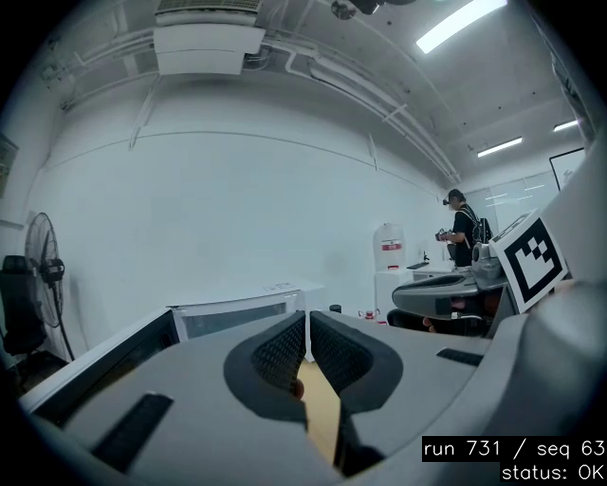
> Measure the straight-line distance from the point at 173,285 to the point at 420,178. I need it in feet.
13.2 ft.
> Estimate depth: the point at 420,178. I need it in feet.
7.8 ft.
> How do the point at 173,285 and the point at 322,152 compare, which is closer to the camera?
The point at 173,285.
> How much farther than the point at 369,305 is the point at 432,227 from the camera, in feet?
3.1 ft.
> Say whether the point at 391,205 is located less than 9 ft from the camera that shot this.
Yes.
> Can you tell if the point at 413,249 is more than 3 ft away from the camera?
Yes.
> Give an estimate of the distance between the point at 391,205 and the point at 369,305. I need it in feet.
4.3 ft.
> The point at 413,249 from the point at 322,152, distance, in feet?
6.2 ft.
